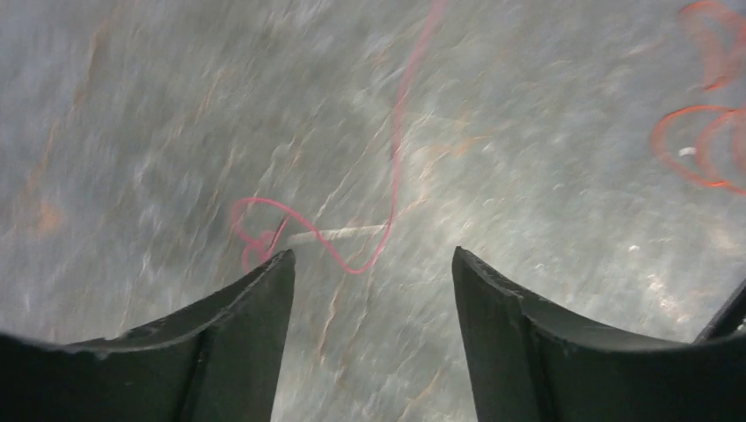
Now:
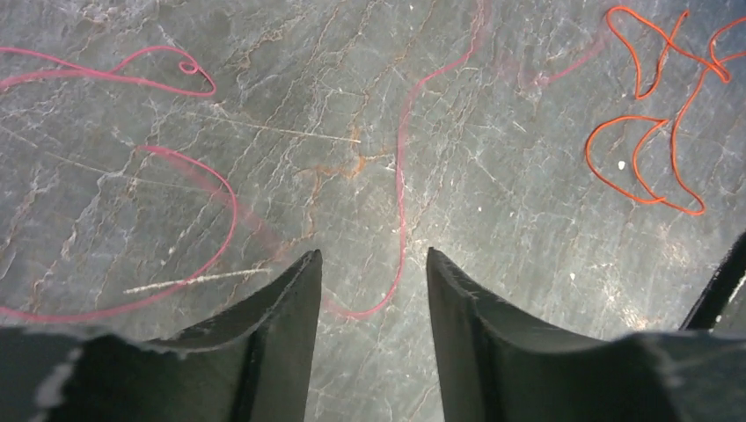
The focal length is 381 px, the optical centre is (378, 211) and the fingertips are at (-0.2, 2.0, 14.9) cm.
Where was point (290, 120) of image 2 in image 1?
[414, 104]
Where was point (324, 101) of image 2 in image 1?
[440, 89]
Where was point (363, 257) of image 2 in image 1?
[463, 220]
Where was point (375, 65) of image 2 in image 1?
[481, 59]
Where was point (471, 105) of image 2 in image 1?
[558, 95]
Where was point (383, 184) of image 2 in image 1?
[482, 161]
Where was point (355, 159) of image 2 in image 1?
[463, 139]
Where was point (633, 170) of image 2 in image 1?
[698, 155]
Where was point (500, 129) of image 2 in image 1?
[580, 117]
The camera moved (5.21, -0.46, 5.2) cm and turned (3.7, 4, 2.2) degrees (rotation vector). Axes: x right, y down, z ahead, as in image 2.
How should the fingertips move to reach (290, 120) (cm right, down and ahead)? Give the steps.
Match in image 1: (414, 104)
Lens distortion: small
With the camera's turn undone = (414, 104) rotated by (-3.7, -4, -2.2) degrees = (383, 130)
Shift in x = 383 - 290 = 93 px
Pixels from centre = 383 - 378 = 5 px
Depth = (focal length * move right - pixels from centre * move ahead) / shift = (381 * 5.21 - 5 * 5.2) / 93 = (1985.01 - 26) / 93 = 1959.01 / 93 = 21.1 cm
Right of the camera = (x - centre x) * depth / focal length = (290 - 378) * 21.1 / 381 = -4.9 cm
Down from the camera = (y - centre y) * depth / focal length = (120 - 211) * 21.1 / 381 = -5.0 cm
Offset = (right, down, depth) - fingertips = (-4.9, -5.0, 21.1) - (-0.2, 2.0, 14.9) = (-4.7, -7.0, 6.2) cm
Would closing now pinch that exact spot? no
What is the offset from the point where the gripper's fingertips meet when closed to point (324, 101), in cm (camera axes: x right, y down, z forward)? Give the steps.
Match in image 1: (440, 89)
Lens distortion: small
With the camera's turn undone = (440, 89) rotated by (-3.7, -4, -2.2) degrees = (408, 115)
Shift in x = 408 - 324 = 84 px
Pixels from centre = 408 - 378 = 30 px
Depth = (focal length * move right - pixels from centre * move ahead) / shift = (381 * 5.21 - 30 * 5.2) / 84 = (1985.01 - 156) / 84 = 1829.01 / 84 = 21.8 cm
Right of the camera = (x - centre x) * depth / focal length = (324 - 378) * 21.8 / 381 = -3.1 cm
Down from the camera = (y - centre y) * depth / focal length = (101 - 211) * 21.8 / 381 = -6.3 cm
Offset = (right, down, depth) - fingertips = (-3.1, -6.3, 21.8) - (-0.2, 2.0, 14.9) = (-2.9, -8.3, 6.9) cm
Would closing now pinch that exact spot? no
